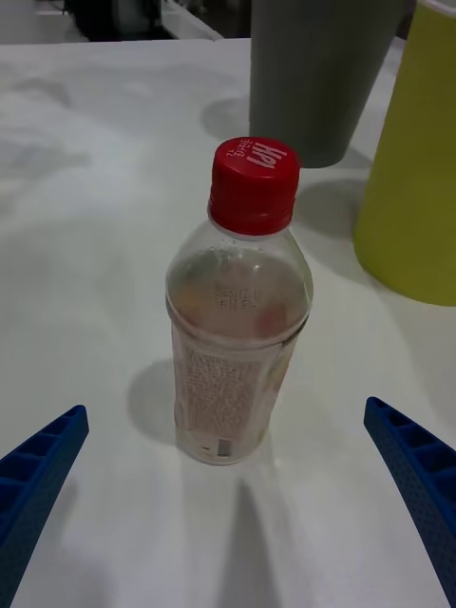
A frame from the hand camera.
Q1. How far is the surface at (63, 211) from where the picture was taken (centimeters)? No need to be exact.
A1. ~43 cm

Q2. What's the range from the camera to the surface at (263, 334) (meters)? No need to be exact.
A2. ~0.15 m

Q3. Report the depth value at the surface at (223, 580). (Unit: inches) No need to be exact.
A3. ~8 in

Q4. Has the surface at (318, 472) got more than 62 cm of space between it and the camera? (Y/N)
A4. N

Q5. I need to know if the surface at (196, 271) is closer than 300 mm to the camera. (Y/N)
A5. Y

